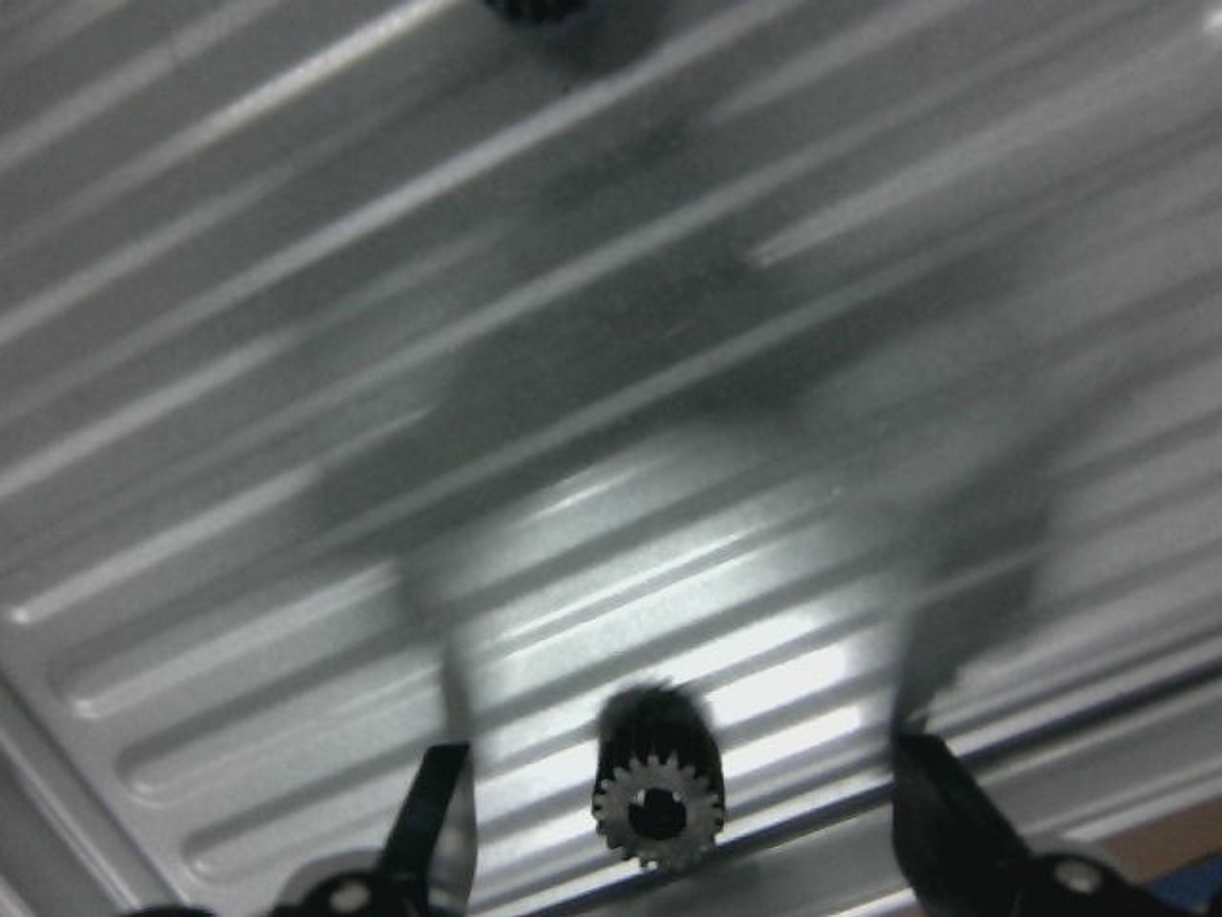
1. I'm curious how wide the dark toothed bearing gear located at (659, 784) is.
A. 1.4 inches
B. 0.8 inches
B.
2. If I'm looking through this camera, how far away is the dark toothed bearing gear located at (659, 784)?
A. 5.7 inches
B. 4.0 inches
A.
